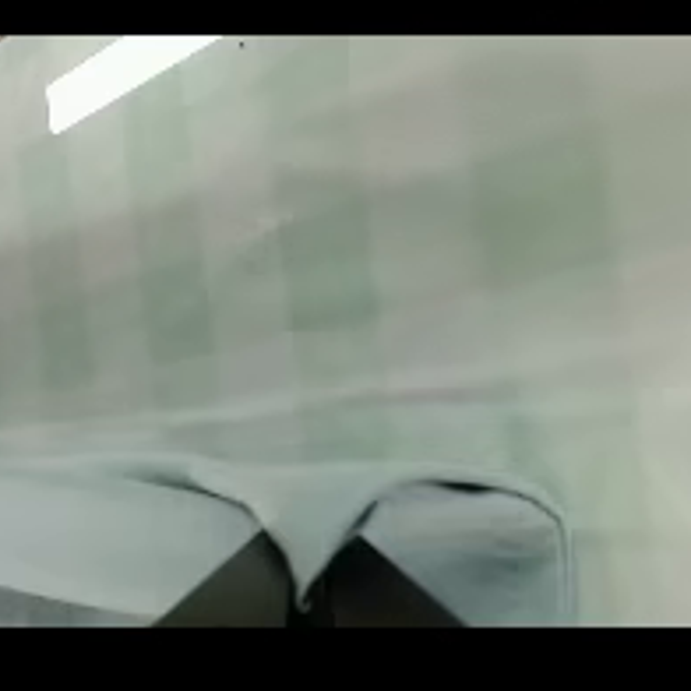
depth of the point at (403, 223) (inches) = 11
measured depth of the point at (586, 297) (inches) = 10
deeper of the point at (287, 156) and the point at (604, 378) = point at (287, 156)
the point at (664, 248)-the point at (248, 68) closer to camera = point at (664, 248)
